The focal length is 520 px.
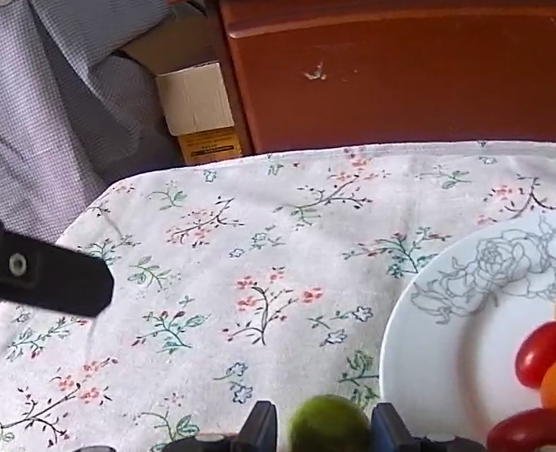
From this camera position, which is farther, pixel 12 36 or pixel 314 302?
pixel 12 36

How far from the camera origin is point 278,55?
0.35 meters

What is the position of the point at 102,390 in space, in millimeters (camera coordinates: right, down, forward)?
(-87, 78, 236)

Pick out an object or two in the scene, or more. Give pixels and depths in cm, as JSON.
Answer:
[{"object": "green fruit", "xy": [329, 439], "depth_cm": 13.3}]

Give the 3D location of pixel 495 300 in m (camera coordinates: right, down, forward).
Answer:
(0.097, 0.032, 0.218)

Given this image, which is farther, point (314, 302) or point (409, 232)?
point (409, 232)

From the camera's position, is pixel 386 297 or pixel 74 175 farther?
pixel 74 175

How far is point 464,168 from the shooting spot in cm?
31.6

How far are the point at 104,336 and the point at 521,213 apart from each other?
0.803 ft

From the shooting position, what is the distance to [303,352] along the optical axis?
0.23 m

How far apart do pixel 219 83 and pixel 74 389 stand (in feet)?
1.19

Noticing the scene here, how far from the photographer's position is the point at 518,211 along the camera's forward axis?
27.7 cm

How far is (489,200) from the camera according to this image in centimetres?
28.9

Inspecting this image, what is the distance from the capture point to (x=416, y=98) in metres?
0.34

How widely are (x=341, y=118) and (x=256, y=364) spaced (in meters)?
0.20

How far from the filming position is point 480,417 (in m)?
0.17

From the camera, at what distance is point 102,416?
8.67 inches

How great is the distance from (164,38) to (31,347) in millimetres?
451
